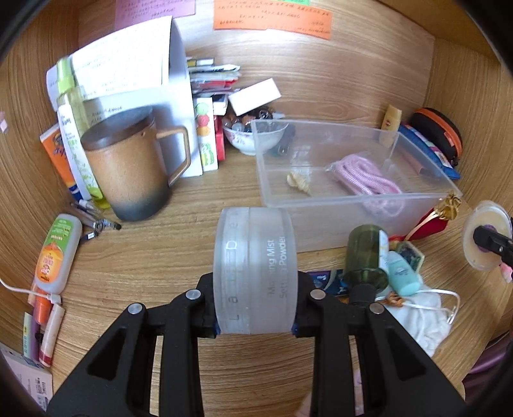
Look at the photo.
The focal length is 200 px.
In a depth map coloured red for near and blue for far, would the frosted round powder jar at pixel x=255, y=273 be redder than the small seashell at pixel x=298, y=183?
Yes
Does the frosted round powder jar at pixel x=255, y=273 fail to be nearer the lens than the brown mug at pixel x=128, y=173?
No
Which edge of the image, right or left, should be trimmed inward to remove the frosted round powder jar at pixel x=255, y=273 while keeping the brown mug at pixel x=128, y=173?
Right
Calling sorted(objects, key=lambda o: o.y) on pixel coordinates with y pointing down, which is last, the frosted round powder jar at pixel x=255, y=273 or the small seashell at pixel x=298, y=183?
The frosted round powder jar
Which side edge of the image is the brown mug at pixel x=128, y=173 close to, left or right?
Left
